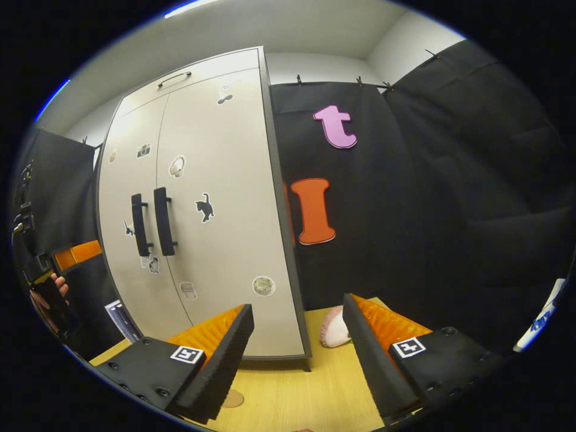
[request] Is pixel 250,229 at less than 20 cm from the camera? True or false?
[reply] False
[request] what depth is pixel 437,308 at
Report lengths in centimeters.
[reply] 63.3 cm
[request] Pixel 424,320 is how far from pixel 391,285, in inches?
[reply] 13.5 in
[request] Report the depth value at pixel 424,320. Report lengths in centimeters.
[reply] 69.8 cm
